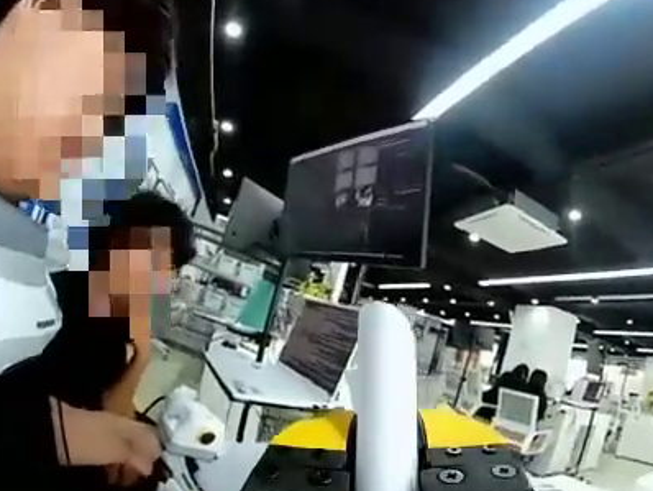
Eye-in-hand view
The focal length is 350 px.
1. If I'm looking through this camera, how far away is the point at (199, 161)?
~15.3 ft.
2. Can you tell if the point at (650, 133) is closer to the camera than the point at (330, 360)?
No.
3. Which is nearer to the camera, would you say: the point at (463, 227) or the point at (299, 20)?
The point at (299, 20).
